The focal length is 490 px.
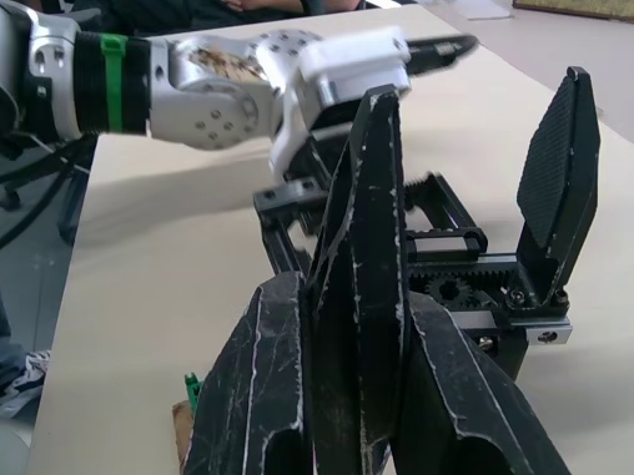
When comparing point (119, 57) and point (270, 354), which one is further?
point (119, 57)

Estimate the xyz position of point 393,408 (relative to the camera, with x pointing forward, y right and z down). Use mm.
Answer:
(73, 11, 25)

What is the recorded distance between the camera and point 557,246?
0.140m

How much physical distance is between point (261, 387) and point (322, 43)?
19.4 cm

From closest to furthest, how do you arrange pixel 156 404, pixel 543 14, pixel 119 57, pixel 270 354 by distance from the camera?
pixel 270 354 → pixel 156 404 → pixel 119 57 → pixel 543 14

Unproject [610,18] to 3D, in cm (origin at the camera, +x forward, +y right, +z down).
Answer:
(57.0, 34.1, -25.5)

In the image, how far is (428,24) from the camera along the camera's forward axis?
23.00 inches

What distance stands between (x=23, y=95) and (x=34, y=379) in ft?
3.109

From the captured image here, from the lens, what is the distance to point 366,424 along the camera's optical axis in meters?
0.073

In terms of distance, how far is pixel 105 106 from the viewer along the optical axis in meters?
0.267

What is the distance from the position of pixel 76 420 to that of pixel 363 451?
17.1 centimetres

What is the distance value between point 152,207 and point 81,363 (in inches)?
4.84

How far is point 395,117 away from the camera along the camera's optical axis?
78mm

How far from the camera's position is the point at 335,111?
8.64 inches

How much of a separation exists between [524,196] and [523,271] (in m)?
0.024

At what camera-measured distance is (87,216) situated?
314mm

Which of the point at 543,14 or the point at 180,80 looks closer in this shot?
the point at 180,80

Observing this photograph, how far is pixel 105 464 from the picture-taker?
18.6 centimetres

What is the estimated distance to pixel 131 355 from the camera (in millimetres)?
226

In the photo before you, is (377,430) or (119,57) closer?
(377,430)

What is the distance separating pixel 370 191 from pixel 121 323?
0.669ft

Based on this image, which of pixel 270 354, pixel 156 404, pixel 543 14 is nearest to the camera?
pixel 270 354

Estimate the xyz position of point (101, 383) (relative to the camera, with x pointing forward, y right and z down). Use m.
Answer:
(0.215, -0.095, 0.065)
